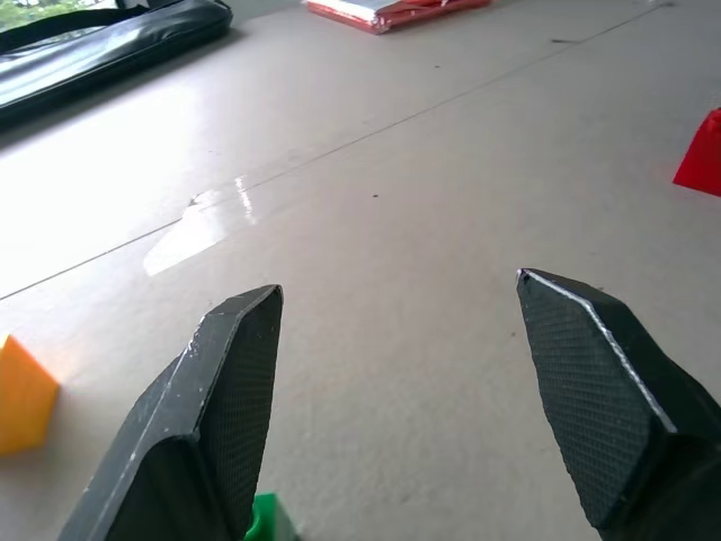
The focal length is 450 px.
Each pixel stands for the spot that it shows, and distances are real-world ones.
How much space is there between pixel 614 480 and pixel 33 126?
0.535 m

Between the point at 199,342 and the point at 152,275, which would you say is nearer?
the point at 199,342

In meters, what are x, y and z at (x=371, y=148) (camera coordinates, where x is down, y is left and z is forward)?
(-0.091, -0.008, 0.325)

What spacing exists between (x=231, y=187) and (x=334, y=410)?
195 mm

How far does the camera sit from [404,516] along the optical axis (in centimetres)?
13.9

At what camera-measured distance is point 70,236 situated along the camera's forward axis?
28.2cm

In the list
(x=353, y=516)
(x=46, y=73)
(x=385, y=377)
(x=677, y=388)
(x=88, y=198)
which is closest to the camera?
(x=677, y=388)

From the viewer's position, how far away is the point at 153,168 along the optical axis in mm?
343

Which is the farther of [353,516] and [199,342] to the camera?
[353,516]

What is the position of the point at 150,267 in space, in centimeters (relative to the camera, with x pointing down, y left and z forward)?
(-0.3, 11.8, 24.9)

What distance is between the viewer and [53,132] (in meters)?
0.413

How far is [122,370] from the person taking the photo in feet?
0.643

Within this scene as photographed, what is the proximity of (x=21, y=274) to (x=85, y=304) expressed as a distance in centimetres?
6.0

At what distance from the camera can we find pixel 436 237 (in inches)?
9.58

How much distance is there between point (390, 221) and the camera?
258 millimetres

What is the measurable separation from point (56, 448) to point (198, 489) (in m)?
0.149

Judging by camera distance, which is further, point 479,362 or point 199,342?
point 479,362

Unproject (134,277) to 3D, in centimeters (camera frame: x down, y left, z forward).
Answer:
(0.3, 12.4, 24.3)

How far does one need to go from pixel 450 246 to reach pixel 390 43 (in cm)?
34.1

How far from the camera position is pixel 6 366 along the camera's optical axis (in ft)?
0.558

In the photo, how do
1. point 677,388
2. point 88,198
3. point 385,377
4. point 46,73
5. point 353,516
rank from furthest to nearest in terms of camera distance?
point 46,73 > point 88,198 > point 385,377 > point 353,516 > point 677,388

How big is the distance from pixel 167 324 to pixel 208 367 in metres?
0.165

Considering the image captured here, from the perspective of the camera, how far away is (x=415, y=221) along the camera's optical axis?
256 millimetres
